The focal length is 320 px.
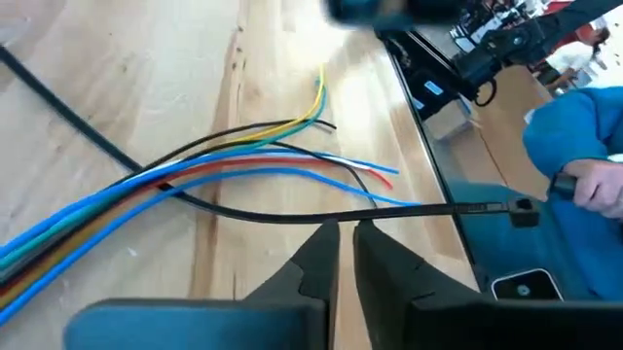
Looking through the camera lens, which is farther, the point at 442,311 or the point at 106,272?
the point at 106,272

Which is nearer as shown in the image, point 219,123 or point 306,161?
point 219,123

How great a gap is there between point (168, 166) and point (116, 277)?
0.050m

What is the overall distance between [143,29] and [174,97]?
48 mm

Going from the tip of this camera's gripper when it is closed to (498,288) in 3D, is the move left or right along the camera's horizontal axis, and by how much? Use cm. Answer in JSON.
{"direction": "right", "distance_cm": 13.8}

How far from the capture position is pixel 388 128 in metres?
0.326

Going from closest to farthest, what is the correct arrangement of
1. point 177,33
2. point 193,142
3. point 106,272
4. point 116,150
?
point 106,272
point 116,150
point 193,142
point 177,33

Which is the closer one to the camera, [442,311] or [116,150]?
[442,311]

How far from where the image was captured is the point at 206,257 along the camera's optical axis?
0.140 metres

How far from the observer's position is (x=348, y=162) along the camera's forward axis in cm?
24.4

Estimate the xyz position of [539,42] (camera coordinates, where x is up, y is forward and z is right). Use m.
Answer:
(0.225, 0.519, 0.376)

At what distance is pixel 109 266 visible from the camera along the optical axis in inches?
4.50

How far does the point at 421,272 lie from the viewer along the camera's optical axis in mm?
67

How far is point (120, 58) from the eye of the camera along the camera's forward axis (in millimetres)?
160

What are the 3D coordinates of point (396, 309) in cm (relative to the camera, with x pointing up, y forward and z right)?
(-2.6, 6.0, 1.6)

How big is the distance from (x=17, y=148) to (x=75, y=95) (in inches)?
1.35

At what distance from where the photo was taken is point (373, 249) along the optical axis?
7.9 cm

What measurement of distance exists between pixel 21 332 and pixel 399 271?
111 mm

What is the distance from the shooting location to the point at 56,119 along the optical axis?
12.7 centimetres

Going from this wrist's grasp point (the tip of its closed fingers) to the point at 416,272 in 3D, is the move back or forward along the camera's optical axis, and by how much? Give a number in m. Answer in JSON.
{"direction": "back", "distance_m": 0.043}

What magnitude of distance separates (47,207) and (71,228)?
0.036 feet

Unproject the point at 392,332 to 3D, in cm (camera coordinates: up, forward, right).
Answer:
(-3.1, 6.3, 1.6)

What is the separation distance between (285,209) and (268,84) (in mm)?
101

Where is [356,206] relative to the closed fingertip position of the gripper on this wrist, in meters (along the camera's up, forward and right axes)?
(-0.002, 0.115, 0.020)

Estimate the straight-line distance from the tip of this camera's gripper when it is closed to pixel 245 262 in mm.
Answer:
62

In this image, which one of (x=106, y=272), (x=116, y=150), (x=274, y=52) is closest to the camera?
(x=106, y=272)

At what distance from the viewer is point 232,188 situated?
0.546 ft
